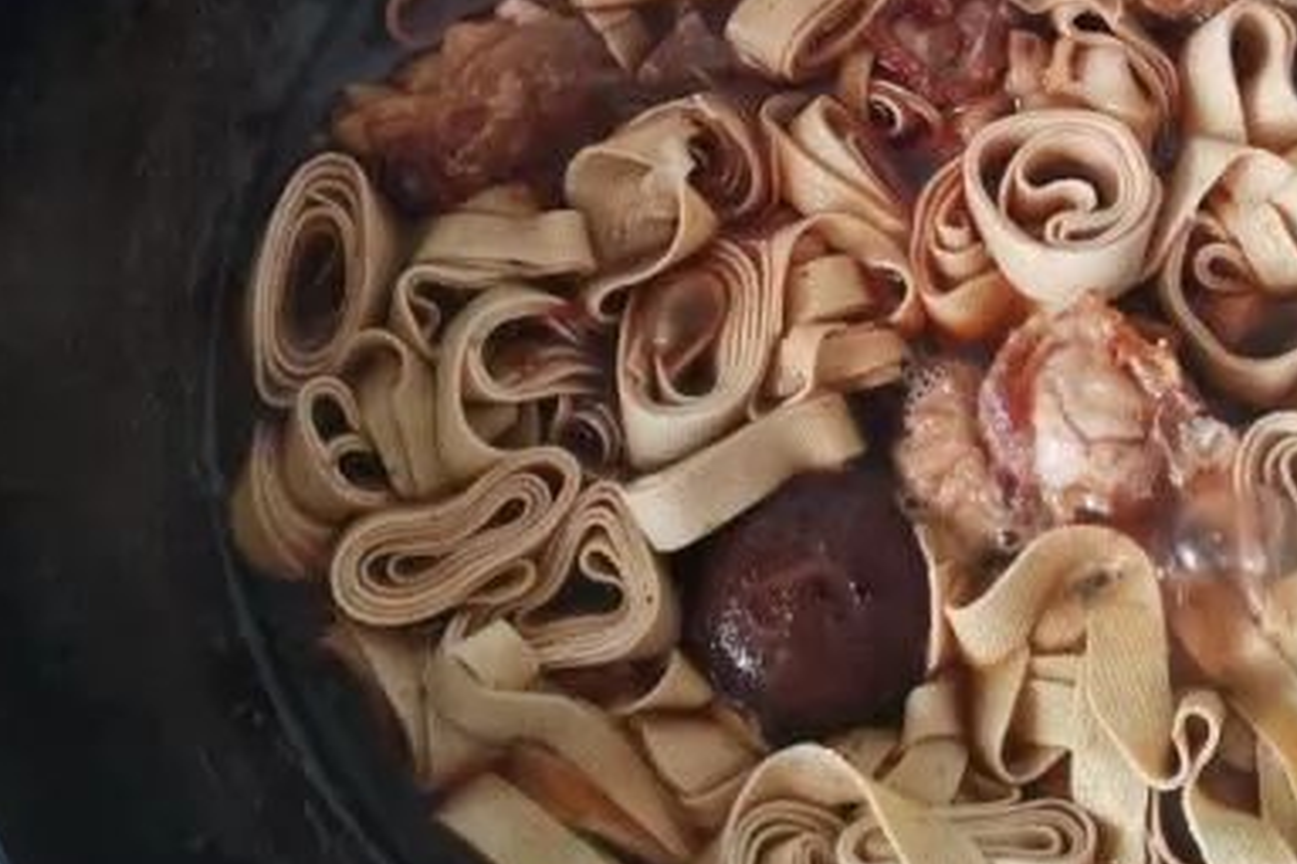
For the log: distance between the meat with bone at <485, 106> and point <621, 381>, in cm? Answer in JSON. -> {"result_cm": 5.9}
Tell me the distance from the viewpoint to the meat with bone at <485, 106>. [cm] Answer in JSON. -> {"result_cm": 65.4}
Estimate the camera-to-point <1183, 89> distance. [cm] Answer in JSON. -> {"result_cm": 66.7}
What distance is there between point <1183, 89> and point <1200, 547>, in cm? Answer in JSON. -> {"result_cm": 8.8}
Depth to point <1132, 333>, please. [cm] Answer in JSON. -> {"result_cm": 63.7}
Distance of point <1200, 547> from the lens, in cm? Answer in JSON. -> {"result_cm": 62.4}
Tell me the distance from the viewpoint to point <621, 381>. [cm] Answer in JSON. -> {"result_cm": 62.9}
